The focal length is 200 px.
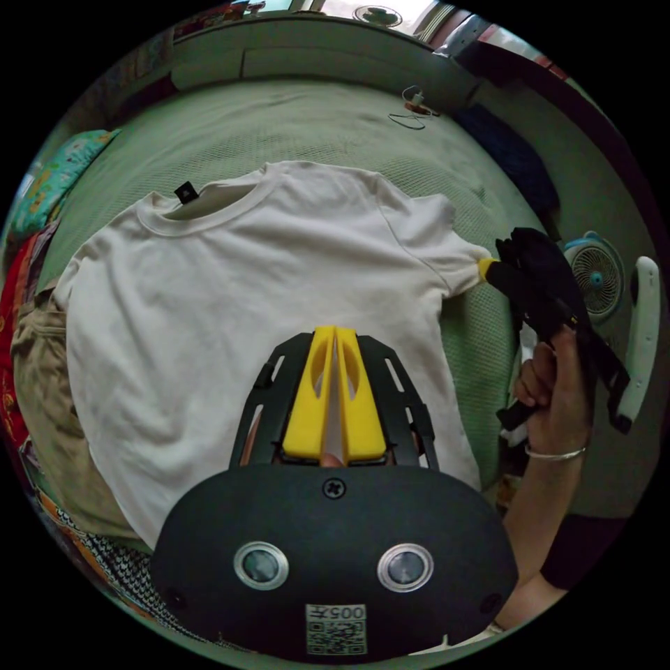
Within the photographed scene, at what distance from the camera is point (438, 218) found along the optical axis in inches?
10.78

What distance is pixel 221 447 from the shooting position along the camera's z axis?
0.576 ft

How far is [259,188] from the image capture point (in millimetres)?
218

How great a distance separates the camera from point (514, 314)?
0.974 feet

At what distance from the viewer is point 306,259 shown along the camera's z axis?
8.96 inches

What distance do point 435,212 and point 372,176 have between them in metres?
0.124

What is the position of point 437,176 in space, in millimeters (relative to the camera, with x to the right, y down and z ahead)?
(235, -385, 332)

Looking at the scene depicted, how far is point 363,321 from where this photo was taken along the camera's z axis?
232 mm

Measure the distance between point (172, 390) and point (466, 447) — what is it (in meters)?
0.403

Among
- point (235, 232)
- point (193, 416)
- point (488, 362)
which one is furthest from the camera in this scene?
point (488, 362)

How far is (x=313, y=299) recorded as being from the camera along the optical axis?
22.5 cm

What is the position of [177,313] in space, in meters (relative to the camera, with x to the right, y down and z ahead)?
(-0.187, -0.032, 0.182)

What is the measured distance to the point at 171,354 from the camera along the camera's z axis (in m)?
0.175

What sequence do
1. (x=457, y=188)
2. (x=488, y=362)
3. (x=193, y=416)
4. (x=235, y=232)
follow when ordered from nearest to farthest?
(x=193, y=416) < (x=235, y=232) < (x=488, y=362) < (x=457, y=188)

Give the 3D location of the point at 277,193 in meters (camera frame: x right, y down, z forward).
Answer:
(-0.086, -0.207, 0.224)

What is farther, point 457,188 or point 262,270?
point 457,188

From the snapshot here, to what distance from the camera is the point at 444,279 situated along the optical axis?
25.5 centimetres

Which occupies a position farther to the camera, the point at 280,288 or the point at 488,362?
the point at 488,362

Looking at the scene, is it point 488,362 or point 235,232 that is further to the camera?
point 488,362

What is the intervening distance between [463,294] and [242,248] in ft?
1.066

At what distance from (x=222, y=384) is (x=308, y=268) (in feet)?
0.546

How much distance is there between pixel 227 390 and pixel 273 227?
203mm

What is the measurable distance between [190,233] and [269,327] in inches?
6.73
